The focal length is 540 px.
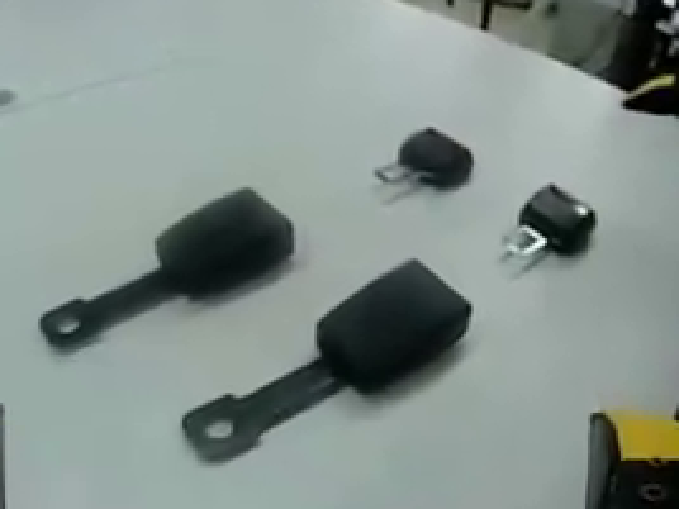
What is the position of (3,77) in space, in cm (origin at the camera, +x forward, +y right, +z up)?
(48.1, -36.8, 18.3)

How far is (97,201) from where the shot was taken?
348mm

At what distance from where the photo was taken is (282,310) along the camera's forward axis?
0.986 feet

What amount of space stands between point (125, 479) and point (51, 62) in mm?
503

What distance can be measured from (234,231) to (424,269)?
110mm

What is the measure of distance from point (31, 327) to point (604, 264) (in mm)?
375

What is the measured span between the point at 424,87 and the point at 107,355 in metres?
0.440

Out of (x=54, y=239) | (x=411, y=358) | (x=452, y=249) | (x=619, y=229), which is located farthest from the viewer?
(x=619, y=229)

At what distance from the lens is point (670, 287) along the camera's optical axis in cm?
34.7

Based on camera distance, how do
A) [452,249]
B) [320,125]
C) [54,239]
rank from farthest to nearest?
1. [320,125]
2. [452,249]
3. [54,239]

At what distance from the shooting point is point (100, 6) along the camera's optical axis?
2.275 feet

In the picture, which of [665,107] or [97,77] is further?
[97,77]

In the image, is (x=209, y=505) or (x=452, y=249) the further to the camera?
(x=452, y=249)

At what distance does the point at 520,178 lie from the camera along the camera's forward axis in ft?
1.431

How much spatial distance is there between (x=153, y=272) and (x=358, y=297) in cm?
12.0

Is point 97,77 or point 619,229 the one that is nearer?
point 619,229

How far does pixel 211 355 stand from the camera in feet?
0.884

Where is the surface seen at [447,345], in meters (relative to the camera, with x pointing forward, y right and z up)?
(0.280, 0.057, -0.049)

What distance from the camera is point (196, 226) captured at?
0.301 metres

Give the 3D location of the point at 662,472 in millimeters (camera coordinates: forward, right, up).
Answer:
(81, 60, -43)

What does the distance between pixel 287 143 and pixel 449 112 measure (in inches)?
7.18

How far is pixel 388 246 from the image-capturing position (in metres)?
0.352

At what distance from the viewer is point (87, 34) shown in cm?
59.3
